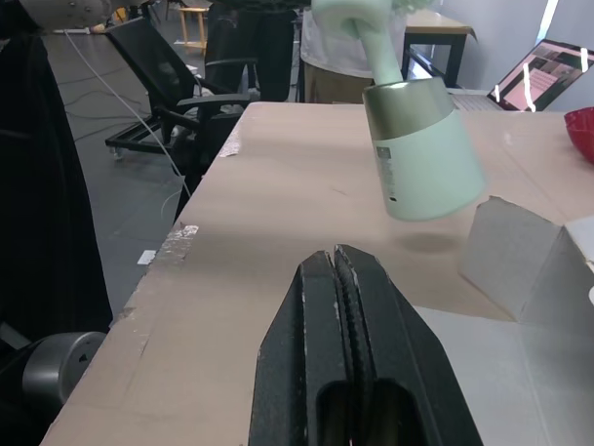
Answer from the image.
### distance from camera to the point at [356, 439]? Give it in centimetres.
6.4 cm

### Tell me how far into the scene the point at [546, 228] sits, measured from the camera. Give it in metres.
0.222 m

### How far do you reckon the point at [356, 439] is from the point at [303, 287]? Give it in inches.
1.1 in

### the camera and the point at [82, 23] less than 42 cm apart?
yes

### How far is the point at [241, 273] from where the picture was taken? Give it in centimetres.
30.2 cm

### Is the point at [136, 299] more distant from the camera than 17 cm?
yes

